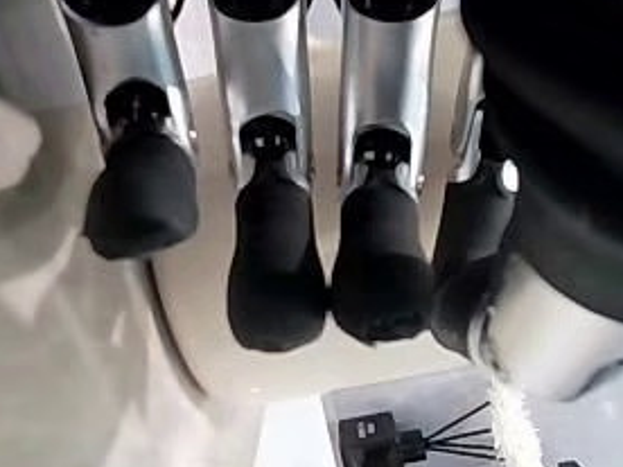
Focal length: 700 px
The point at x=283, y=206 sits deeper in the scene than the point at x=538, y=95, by 6.8 cm.
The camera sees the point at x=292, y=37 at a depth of 12.6 cm.
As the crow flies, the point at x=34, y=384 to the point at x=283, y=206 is 5.3 cm.
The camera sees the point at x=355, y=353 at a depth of 18.6 cm.
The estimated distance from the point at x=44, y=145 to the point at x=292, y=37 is 5.1 cm.
